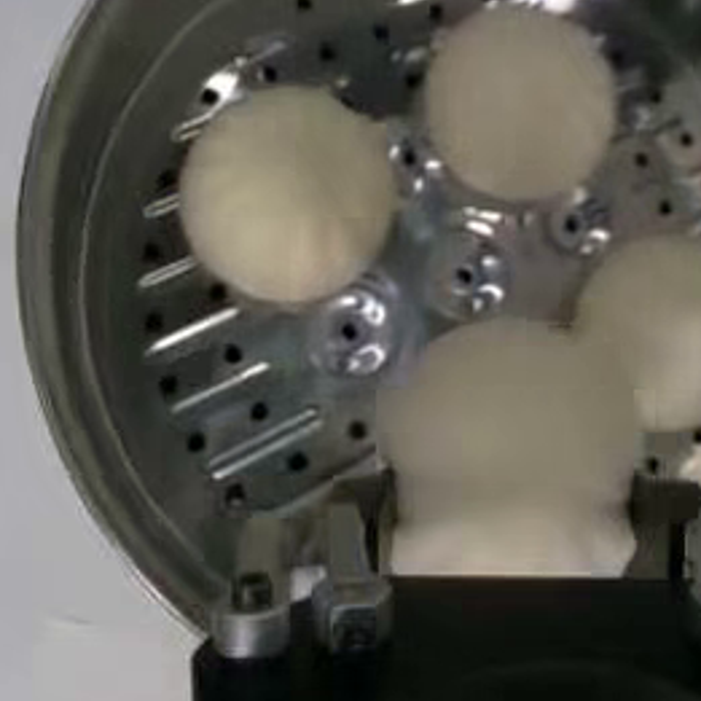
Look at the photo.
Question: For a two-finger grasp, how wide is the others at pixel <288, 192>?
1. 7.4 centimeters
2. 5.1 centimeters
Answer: 1. 7.4 centimeters

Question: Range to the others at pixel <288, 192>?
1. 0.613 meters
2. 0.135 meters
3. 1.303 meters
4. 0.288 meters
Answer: 4. 0.288 meters

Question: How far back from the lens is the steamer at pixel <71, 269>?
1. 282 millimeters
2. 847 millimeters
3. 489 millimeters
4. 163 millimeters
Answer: 1. 282 millimeters

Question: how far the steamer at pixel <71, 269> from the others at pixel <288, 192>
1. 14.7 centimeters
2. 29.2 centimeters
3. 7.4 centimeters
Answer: 3. 7.4 centimeters

